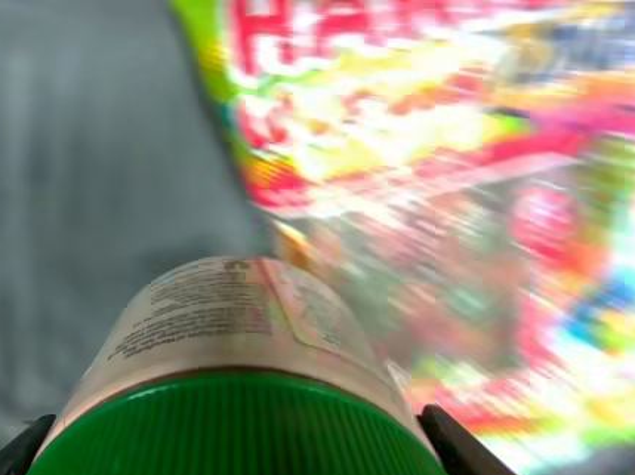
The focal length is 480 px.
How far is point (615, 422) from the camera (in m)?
0.152
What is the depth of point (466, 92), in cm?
12.2
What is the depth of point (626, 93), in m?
0.118
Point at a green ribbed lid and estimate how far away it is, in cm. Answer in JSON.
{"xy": [218, 452], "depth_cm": 5.6}
